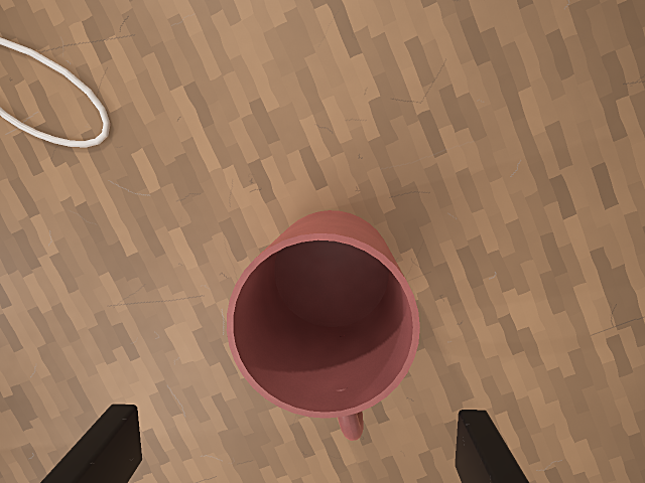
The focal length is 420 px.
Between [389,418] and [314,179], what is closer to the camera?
[314,179]

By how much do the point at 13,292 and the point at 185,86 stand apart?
0.20 metres

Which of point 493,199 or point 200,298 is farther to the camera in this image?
point 200,298

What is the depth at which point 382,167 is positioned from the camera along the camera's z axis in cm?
28.3

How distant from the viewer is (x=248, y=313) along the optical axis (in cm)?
21.7

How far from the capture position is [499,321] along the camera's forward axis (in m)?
0.29

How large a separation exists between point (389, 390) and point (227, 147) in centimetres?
18.9

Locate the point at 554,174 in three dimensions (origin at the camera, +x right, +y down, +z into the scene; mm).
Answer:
(152, -44, 277)

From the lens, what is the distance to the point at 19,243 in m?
0.31

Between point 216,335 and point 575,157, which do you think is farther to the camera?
point 216,335

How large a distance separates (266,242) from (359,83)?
12.3 centimetres

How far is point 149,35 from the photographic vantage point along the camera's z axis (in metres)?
0.28

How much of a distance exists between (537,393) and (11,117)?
41.4cm

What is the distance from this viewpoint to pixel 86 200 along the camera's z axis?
29.8cm

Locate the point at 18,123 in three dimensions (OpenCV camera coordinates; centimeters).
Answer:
(-20.7, -8.1, 28.8)

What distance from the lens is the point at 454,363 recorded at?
302mm

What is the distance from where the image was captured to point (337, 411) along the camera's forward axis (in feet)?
0.63

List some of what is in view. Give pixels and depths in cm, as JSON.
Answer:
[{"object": "mug", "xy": [325, 320], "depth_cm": 29.8}]
